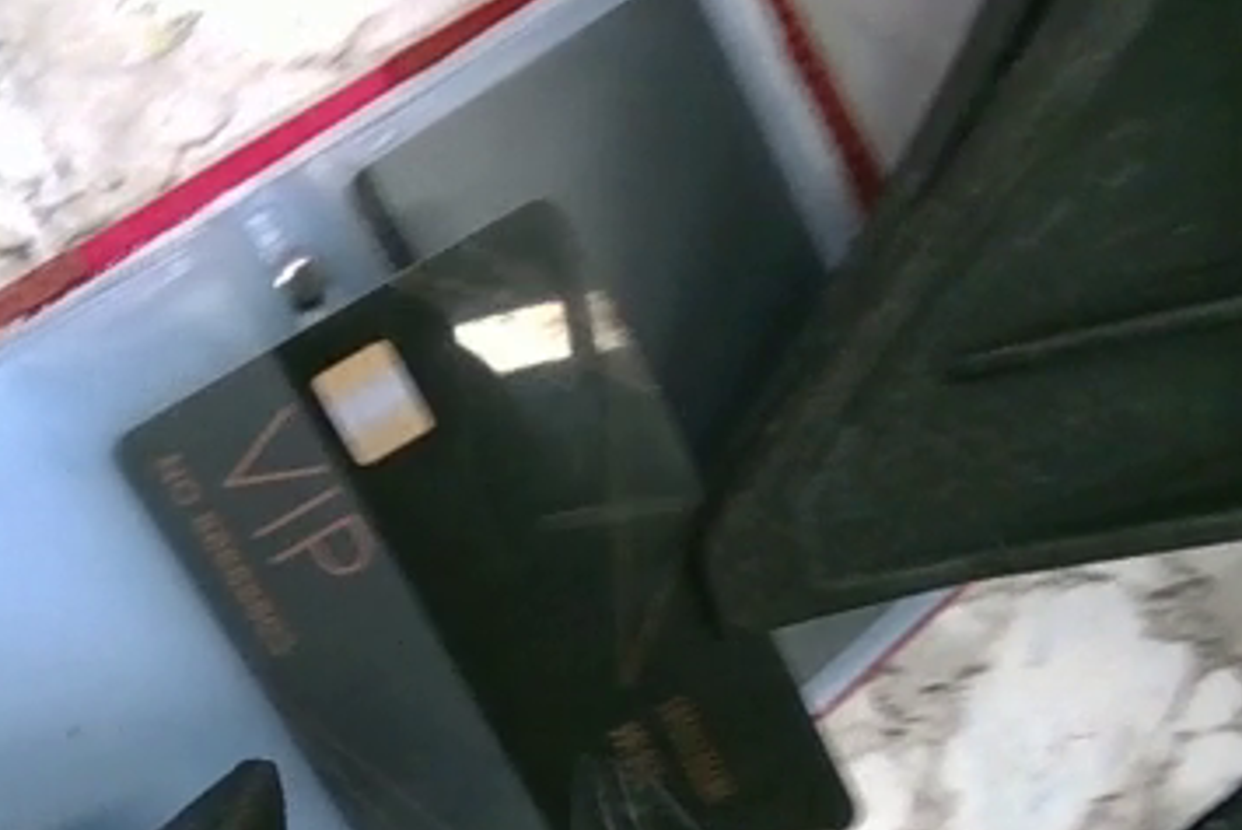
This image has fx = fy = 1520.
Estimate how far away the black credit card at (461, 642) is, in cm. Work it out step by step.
Real size ≈ 5.3 cm
Opposite edges: (294, 738), (699, 508)
Apparent size = √((699 − 294)² + (738 − 508)²) = 466 px
Depth = focal length × real size / apparent size = 1520 × 5.3 / 466 = 17.3 cm
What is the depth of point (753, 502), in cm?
16.4
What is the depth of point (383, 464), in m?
0.167
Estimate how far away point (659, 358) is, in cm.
18.8
